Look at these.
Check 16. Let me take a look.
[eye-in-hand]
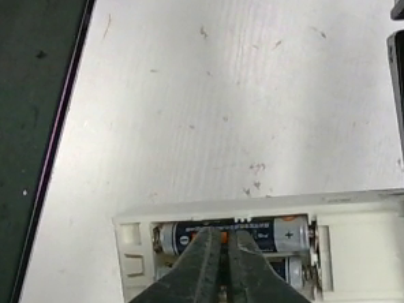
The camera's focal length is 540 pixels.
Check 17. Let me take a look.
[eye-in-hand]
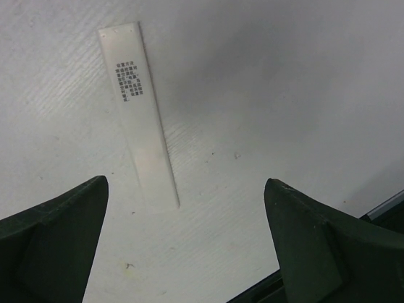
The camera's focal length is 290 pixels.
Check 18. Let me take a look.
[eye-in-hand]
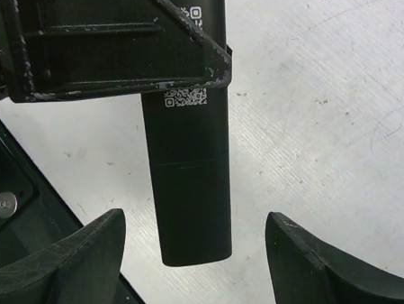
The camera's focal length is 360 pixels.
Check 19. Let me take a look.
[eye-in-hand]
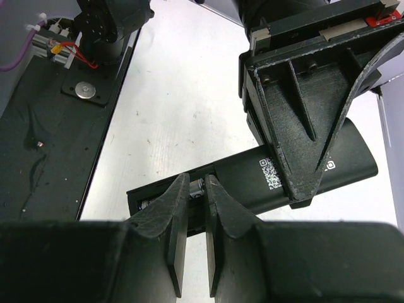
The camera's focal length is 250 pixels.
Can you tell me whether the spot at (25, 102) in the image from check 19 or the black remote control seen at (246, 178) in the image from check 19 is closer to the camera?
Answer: black remote control seen at (246, 178) in the image from check 19
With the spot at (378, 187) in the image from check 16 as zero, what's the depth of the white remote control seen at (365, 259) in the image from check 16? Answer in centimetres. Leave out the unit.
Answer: -20.8
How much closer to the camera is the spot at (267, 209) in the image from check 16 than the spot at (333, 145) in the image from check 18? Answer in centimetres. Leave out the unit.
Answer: 19.5
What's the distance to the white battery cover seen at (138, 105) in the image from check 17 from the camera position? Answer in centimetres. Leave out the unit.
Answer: 20.6
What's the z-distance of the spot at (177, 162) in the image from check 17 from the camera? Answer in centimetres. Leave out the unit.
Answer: 22.9
